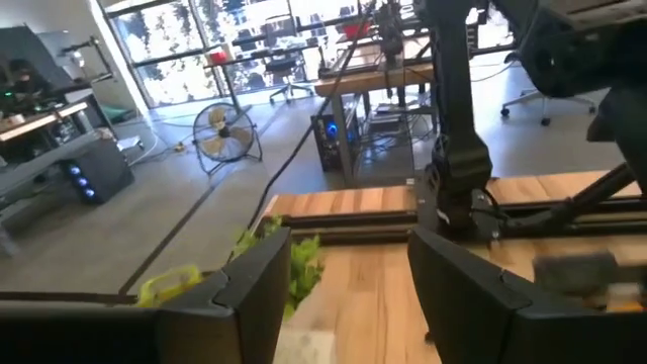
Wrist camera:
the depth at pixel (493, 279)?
The depth is 70 mm.
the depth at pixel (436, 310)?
The depth is 86 mm.
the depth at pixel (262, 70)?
The depth is 4489 mm.
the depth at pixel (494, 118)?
The depth is 2868 mm.
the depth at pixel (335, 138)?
The depth is 2504 mm.
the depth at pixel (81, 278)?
The depth is 2092 mm.
